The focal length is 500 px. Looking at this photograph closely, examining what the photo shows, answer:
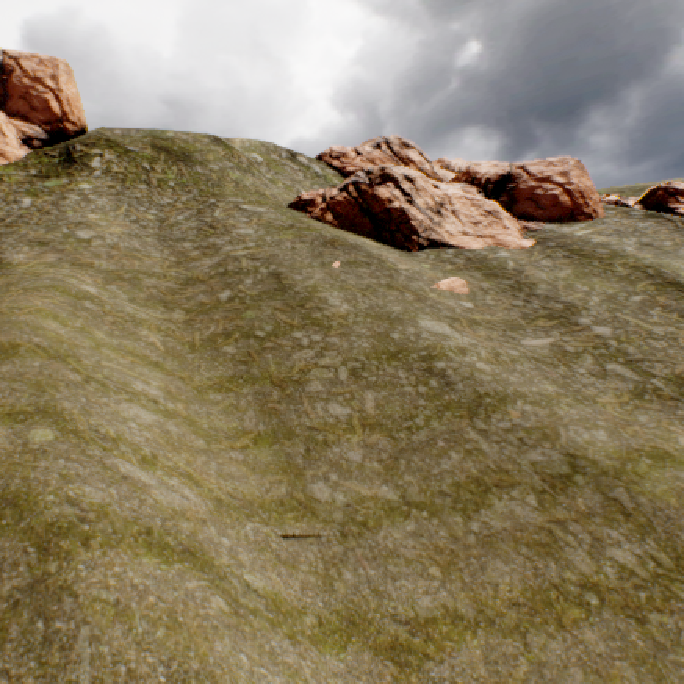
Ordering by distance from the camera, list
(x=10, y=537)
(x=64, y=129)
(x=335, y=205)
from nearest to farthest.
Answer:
(x=10, y=537)
(x=335, y=205)
(x=64, y=129)

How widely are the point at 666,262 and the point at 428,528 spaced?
86.1 feet

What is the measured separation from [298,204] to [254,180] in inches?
363

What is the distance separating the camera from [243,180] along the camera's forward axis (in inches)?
1726

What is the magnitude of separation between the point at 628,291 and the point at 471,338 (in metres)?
11.4

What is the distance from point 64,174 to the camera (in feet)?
125

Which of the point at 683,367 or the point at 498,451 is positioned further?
the point at 683,367

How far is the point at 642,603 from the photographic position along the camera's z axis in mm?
13760

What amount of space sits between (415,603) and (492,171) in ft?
125

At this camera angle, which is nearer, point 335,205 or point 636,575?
point 636,575

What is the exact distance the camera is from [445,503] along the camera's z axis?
15.8 metres

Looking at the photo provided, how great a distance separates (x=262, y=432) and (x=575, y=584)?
984 centimetres

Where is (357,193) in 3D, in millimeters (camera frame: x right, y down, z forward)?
(1170, -11687, 37859)

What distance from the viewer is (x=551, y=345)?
24726 mm

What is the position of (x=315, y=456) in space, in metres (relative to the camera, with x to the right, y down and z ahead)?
(-0.91, 3.58, 16.79)

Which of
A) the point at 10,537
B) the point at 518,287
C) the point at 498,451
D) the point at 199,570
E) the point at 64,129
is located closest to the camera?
the point at 10,537

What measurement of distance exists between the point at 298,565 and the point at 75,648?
5.69 metres

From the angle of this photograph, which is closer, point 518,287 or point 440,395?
point 440,395

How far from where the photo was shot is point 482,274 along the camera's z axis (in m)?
31.4

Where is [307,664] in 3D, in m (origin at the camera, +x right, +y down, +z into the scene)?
(-0.73, 6.30, 10.79)

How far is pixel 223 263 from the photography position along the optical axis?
29123mm

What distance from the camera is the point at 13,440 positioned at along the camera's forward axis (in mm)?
11503

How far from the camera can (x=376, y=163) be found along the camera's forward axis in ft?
193
